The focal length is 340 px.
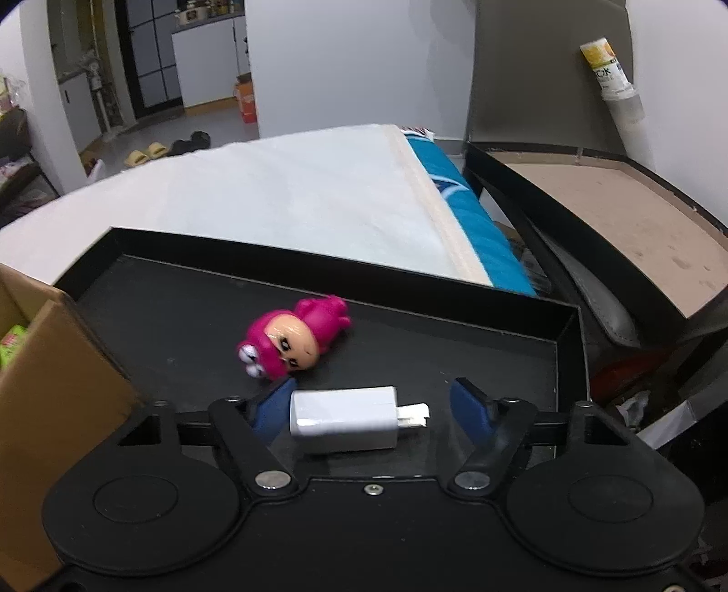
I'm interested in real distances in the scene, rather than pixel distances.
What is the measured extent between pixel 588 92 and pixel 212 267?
69.3 cm

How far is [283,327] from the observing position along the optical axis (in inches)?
6.88

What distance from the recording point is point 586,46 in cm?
40.2

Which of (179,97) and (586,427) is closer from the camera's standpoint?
(586,427)

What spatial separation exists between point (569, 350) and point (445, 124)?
1.484 m

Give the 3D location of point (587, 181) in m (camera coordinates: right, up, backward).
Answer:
(0.340, 0.189, -0.438)

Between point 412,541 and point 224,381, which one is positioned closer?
point 412,541

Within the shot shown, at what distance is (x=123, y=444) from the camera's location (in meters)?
0.060

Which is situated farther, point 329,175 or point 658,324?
point 329,175

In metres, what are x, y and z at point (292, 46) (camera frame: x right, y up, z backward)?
(-0.319, 0.993, -1.027)

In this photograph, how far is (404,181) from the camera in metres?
0.336

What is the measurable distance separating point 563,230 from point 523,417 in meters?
0.285

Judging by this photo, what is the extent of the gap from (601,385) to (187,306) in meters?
0.484

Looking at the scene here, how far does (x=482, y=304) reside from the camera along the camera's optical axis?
0.663ft

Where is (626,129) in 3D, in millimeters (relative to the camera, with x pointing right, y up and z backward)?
(498, 337, -465)

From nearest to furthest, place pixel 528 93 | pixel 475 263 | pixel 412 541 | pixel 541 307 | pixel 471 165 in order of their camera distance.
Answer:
pixel 412 541 < pixel 541 307 < pixel 475 263 < pixel 471 165 < pixel 528 93

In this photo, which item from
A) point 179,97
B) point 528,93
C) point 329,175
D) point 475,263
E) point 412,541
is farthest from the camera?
point 179,97

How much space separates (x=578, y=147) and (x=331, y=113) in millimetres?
1107

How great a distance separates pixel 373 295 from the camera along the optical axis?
0.728ft

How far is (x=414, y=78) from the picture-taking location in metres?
1.205

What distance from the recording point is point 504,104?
483 mm

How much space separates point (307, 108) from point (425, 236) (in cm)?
127.4

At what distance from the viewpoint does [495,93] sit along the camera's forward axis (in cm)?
47.4
